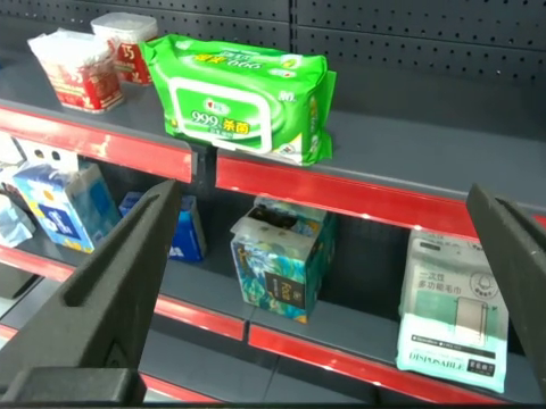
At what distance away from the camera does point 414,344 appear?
0.618 m

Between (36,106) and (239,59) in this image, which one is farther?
(36,106)

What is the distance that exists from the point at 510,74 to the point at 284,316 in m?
0.553

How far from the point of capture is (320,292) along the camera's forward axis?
0.745 metres

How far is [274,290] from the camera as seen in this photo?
66.0cm

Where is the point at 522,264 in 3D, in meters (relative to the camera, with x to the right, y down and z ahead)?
(0.067, 0.016, 0.096)

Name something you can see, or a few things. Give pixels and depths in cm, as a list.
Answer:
- white pack (453, 318): 62.1 cm
- teal box (282, 267): 60.4 cm

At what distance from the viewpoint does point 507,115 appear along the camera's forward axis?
19.03 inches

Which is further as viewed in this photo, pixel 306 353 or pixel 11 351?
pixel 306 353

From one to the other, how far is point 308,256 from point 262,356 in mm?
549

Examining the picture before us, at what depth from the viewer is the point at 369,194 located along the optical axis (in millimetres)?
396

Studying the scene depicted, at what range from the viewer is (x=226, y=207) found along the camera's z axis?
35.80 inches

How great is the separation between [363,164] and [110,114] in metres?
0.337

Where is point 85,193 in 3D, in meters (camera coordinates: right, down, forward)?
(-0.376, -0.021, 0.782)

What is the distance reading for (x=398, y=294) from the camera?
0.736 m

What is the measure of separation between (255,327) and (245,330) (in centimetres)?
2.2

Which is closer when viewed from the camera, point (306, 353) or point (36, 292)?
point (306, 353)

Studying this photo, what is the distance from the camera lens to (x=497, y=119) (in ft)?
1.568
